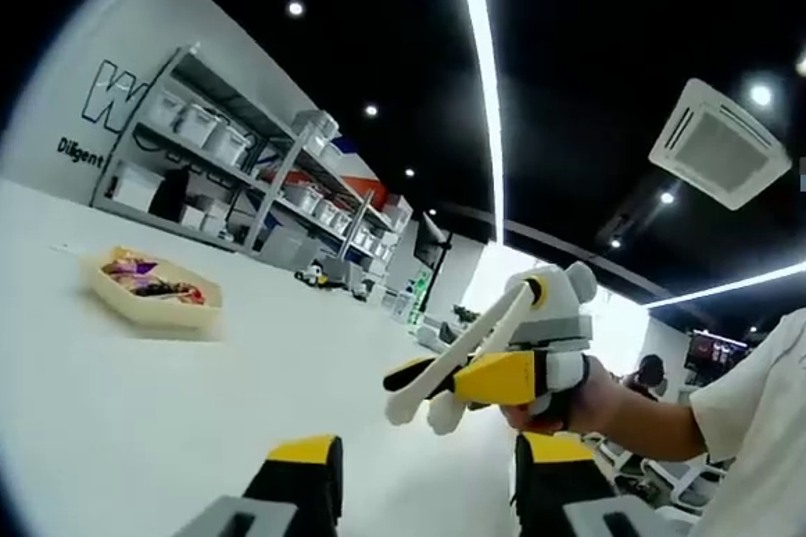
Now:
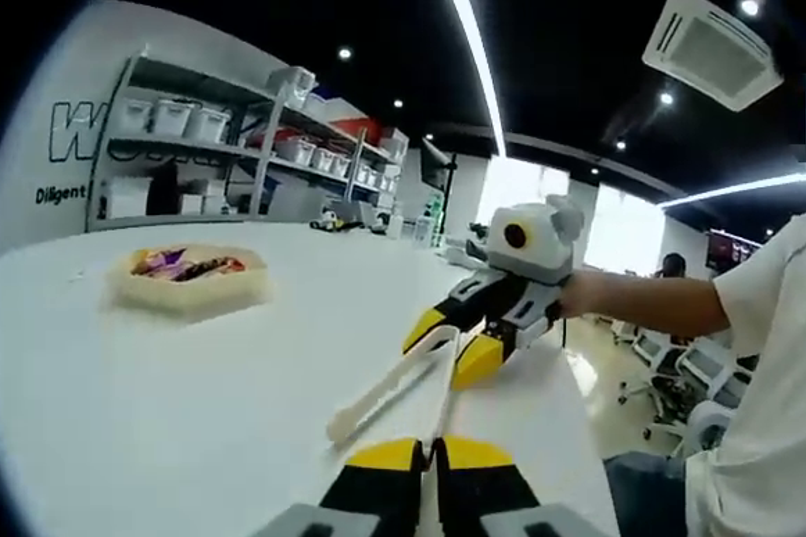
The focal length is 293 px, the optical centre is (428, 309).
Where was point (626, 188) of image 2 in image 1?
[614, 287]
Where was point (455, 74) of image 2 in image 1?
[469, 153]
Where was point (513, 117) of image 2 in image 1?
[516, 205]
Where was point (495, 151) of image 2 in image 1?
[493, 238]
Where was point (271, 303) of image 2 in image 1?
[223, 342]
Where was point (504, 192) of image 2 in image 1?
[494, 279]
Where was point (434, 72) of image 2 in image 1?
[449, 148]
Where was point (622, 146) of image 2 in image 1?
[616, 245]
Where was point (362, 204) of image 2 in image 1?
[353, 266]
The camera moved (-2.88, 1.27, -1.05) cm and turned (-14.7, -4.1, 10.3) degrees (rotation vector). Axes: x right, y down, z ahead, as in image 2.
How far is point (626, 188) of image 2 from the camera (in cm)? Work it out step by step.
In image 1: (614, 287)
Lens distortion: too large to triangulate
Depth: about 434.5 cm
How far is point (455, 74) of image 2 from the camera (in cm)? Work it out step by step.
In image 1: (469, 153)
Lens distortion: too large to triangulate
Depth: about 280.0 cm
